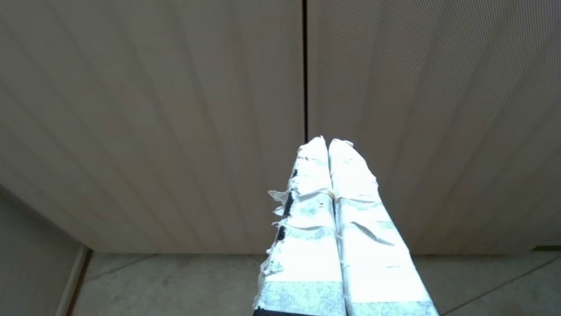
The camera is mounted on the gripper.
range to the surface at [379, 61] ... 28.6 cm
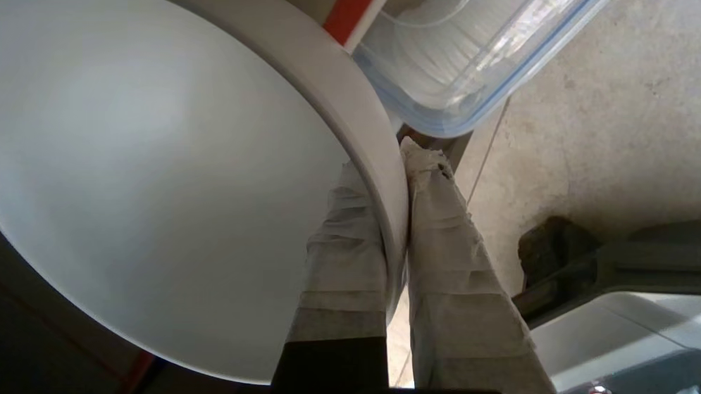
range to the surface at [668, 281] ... 40.4 cm
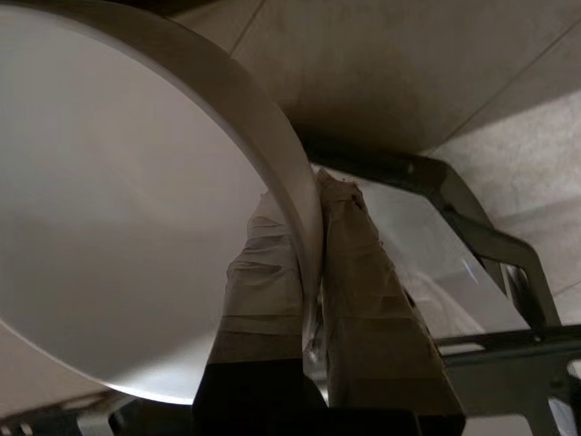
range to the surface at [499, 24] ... 54.0 cm
